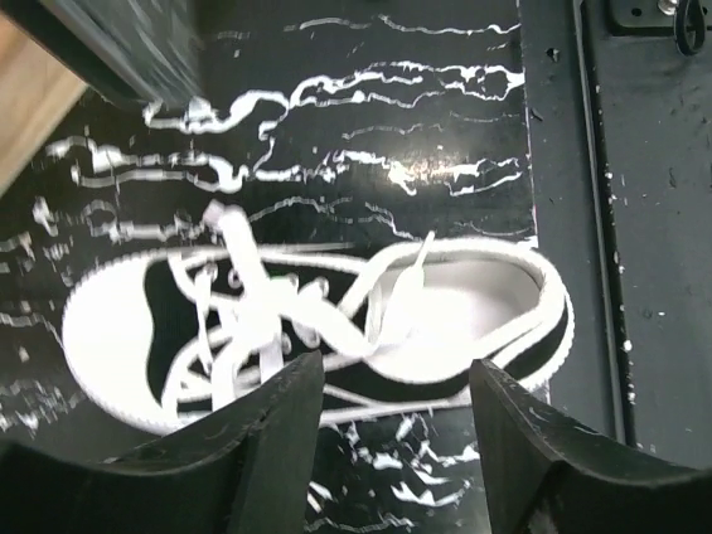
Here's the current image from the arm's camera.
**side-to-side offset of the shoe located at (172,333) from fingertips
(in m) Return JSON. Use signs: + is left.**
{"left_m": 0.108}

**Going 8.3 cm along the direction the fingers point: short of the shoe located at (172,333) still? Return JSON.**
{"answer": false}

